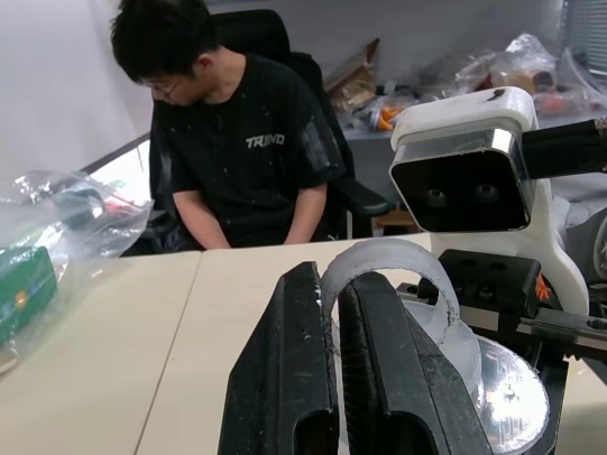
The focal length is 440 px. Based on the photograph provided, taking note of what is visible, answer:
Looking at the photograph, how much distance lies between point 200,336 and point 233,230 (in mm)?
647

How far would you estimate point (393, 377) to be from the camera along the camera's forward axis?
2.49 inches

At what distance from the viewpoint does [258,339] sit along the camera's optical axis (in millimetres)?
72

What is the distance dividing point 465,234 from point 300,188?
92.0 cm

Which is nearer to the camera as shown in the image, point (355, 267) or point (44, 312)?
point (355, 267)

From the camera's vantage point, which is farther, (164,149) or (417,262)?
(164,149)

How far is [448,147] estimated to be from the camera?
0.147 metres

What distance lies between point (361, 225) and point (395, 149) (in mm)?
936

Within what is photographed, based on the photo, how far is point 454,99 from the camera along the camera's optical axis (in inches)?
6.16

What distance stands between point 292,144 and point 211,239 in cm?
29.3

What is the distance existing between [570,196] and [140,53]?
32.17 inches

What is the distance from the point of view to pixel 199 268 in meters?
0.592

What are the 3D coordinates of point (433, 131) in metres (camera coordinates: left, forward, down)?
(-0.044, 0.153, -0.032)

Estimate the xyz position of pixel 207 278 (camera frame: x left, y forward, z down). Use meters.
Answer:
(0.126, 0.569, 0.067)

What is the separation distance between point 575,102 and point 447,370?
1.491 meters

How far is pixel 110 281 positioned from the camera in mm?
566

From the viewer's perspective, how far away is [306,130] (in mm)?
1042

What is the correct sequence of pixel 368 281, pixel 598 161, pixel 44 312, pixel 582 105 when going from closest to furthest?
pixel 368 281 → pixel 598 161 → pixel 44 312 → pixel 582 105

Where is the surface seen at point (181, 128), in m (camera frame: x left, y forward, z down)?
(0.288, 1.034, -0.232)

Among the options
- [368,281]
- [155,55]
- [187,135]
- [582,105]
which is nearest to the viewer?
[368,281]

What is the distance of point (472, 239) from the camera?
0.179 meters

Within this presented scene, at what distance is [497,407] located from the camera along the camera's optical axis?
10.8cm

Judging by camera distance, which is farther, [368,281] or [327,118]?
[327,118]
